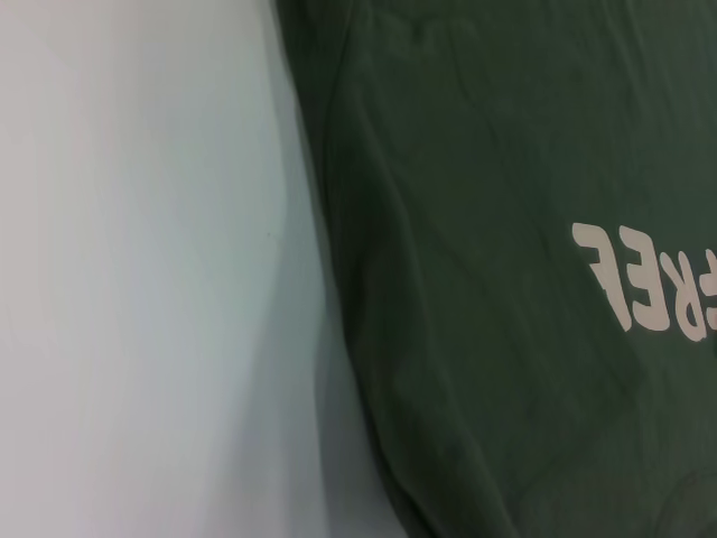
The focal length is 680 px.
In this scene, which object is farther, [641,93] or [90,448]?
[641,93]

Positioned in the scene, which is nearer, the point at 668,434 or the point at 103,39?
the point at 103,39

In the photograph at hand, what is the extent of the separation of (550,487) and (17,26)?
0.234m

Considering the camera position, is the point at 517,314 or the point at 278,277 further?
the point at 517,314

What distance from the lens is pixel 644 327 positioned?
13.21 inches

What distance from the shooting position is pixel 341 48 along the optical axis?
0.241m

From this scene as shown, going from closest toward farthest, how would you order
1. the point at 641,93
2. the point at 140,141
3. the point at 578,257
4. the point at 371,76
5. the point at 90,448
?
1. the point at 90,448
2. the point at 140,141
3. the point at 371,76
4. the point at 578,257
5. the point at 641,93

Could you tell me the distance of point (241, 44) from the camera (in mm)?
228

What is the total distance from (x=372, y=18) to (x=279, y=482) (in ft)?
0.574

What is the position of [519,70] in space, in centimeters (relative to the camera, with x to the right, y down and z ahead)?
(8.0, -9.7, 32.6)

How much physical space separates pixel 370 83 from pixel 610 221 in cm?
15.9

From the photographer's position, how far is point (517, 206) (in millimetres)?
296

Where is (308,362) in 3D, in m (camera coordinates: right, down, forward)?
(-0.013, 0.028, 0.211)

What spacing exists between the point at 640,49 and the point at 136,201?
0.346 m

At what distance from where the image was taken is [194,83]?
21.2 centimetres

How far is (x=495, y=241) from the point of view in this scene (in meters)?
0.280

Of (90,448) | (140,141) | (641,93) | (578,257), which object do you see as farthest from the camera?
(641,93)

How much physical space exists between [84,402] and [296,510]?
0.067 meters

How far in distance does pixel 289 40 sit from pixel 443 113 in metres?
0.071

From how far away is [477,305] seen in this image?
26.1cm

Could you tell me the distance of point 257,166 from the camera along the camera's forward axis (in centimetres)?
21.9

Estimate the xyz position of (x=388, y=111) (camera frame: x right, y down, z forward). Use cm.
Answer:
(1.4, -6.0, 25.3)

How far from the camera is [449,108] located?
0.282 metres
